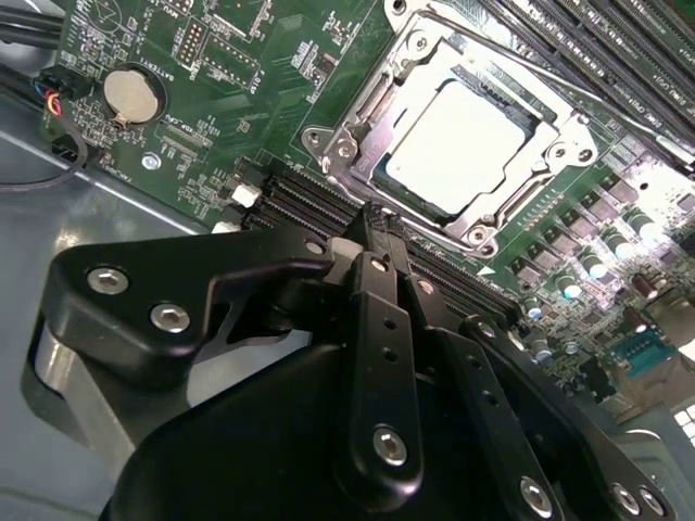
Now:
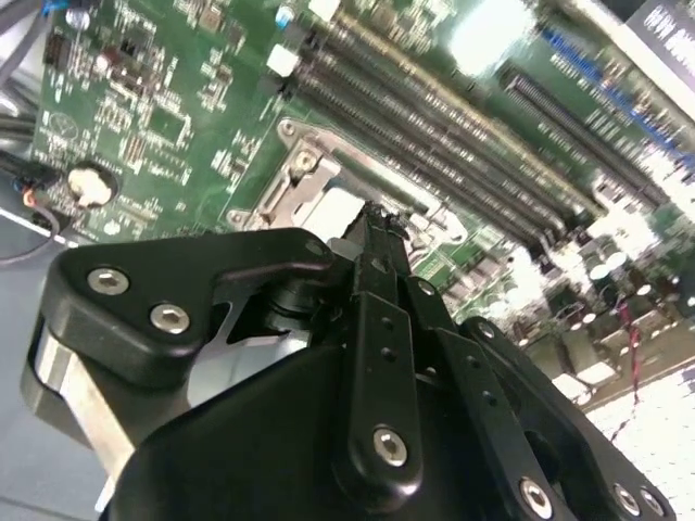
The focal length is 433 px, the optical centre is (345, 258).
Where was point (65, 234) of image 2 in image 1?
[90, 171]
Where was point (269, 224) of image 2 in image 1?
[358, 143]
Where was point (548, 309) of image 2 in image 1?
[678, 255]
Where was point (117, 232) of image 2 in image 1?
[158, 167]
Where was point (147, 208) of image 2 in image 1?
[199, 132]
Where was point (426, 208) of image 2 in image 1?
[554, 117]
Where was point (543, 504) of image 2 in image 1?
on the gripper
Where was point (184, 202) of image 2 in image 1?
[248, 120]
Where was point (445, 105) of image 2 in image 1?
out of view
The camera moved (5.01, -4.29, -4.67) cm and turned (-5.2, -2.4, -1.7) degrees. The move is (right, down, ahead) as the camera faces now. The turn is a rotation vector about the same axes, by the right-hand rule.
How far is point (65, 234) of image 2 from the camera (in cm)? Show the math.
In image 1: (90, 171)
Lens distortion: small
With the camera's turn undone = (90, 171) rotated by (5.2, 2.4, 1.7) degrees = (112, 124)
Shift in y = 124 - 234 = -110 px
Pixels from centre = 124 - 258 = -134 px
Depth = (focal length * move down - pixels from centre * move ahead) / shift = (433 * (-4.29) - (-134) * (-4.67)) / (-110) = (-1857.57 - 625.78) / (-110) = -2483.35 / (-110) = 22.6 cm
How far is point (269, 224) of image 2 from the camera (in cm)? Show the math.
In image 1: (358, 143)
Lens distortion: small
With the camera's turn undone = (358, 143) rotated by (5.2, 2.4, 1.7) degrees = (381, 100)
Shift in y = 100 - 224 = -124 px
Pixels from centre = 100 - 258 = -158 px
Depth = (focal length * move down - pixels from centre * move ahead) / shift = (433 * (-4.29) - (-158) * (-4.67)) / (-124) = (-1857.57 - 737.86) / (-124) = -2595.43 / (-124) = 20.9 cm
